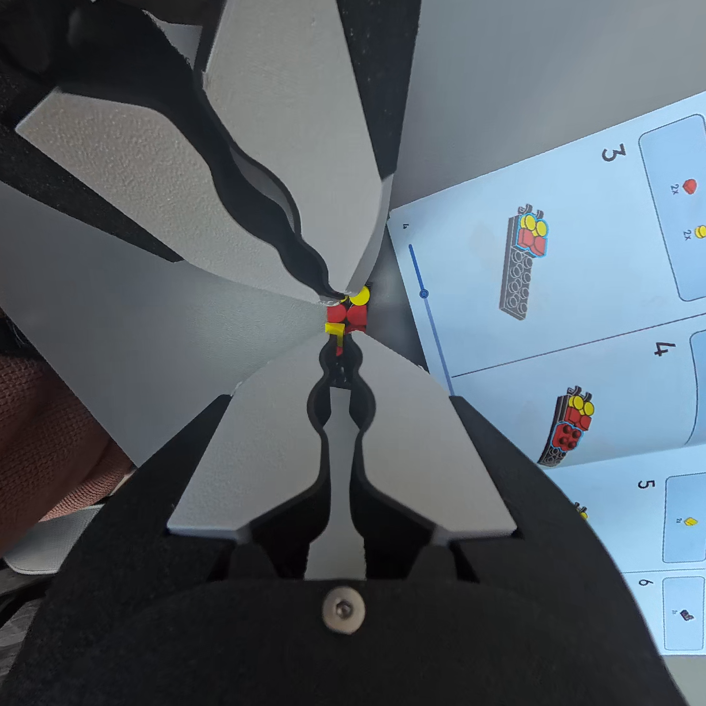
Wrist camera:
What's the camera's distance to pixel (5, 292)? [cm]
16.9 cm
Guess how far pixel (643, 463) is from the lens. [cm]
15.3 cm
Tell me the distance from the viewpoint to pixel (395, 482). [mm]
71 mm
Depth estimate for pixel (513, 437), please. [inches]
5.3 in
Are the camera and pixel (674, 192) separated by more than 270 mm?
no
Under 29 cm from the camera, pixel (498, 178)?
yes
